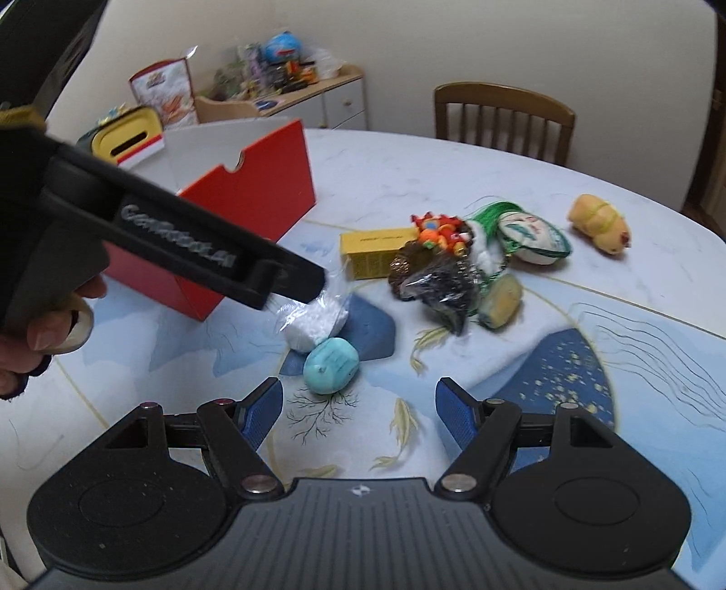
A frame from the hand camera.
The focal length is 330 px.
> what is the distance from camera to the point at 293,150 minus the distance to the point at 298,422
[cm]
11.3cm
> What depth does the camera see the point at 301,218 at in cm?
36.6cm
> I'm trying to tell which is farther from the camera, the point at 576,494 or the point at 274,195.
the point at 274,195
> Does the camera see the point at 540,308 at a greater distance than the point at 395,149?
nope
